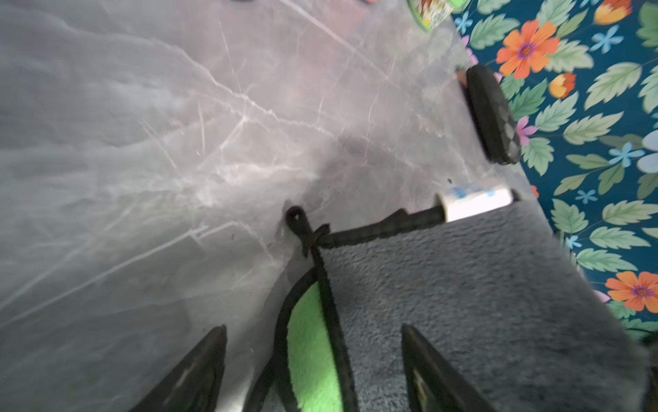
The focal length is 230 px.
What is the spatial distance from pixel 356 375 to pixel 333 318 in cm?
2.5

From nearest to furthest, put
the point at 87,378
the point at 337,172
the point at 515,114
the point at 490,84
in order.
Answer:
the point at 87,378 < the point at 337,172 < the point at 490,84 < the point at 515,114

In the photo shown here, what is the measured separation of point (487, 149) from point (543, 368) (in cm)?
36.4

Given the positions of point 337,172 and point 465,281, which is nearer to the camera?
point 465,281

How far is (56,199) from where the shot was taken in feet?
0.308

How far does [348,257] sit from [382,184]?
10.9cm

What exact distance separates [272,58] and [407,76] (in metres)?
0.191

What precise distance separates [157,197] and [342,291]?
101mm

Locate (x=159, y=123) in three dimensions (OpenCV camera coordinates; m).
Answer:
(-0.083, -0.041, 0.121)

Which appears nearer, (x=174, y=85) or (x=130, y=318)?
(x=130, y=318)

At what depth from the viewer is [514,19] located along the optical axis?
1.419 feet

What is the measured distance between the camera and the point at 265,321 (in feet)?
0.413

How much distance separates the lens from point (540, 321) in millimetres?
95

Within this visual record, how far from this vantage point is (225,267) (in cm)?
12.1

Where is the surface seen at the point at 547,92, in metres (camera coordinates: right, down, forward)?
(0.436, -0.203, 0.434)

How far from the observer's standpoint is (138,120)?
4.58 inches

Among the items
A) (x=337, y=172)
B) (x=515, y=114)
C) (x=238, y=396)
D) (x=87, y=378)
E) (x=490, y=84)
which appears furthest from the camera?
(x=515, y=114)

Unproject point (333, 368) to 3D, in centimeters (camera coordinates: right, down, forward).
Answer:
(0.8, 7.1, 10.8)

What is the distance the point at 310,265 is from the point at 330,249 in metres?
0.035

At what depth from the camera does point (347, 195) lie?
18.0 cm

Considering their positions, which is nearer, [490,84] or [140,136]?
[140,136]

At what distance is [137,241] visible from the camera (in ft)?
0.342

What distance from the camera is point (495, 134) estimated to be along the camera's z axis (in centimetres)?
35.6
